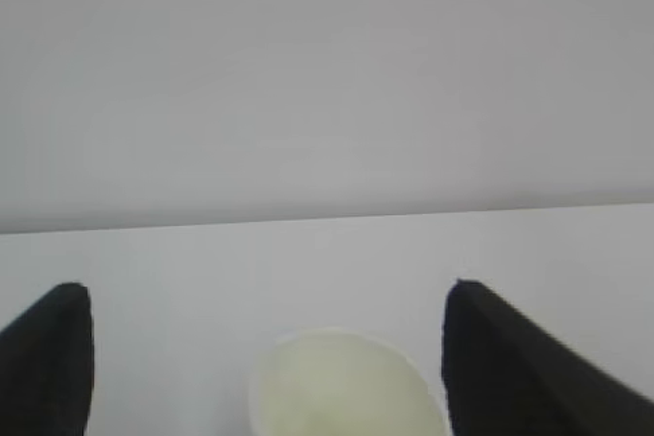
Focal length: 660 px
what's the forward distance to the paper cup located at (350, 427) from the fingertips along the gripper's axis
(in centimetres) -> ~18.4cm
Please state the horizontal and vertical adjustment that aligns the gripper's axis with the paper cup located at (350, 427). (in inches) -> right 1.9in and down 7.6in
